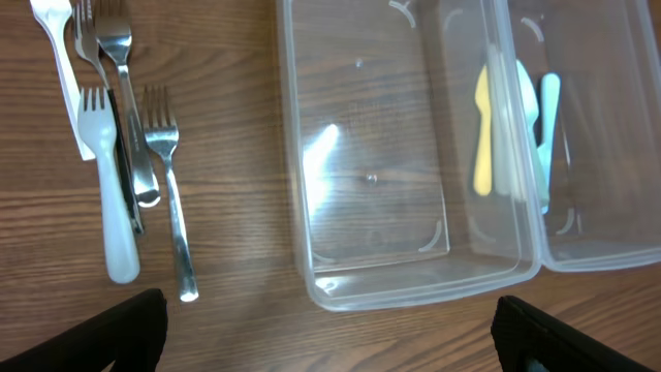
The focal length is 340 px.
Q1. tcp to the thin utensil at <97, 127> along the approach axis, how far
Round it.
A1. 7 in.

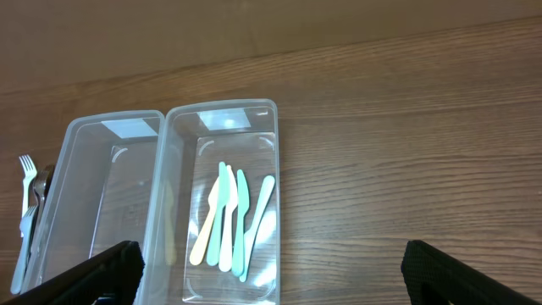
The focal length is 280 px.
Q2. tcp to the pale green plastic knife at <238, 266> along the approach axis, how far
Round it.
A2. 10 in.

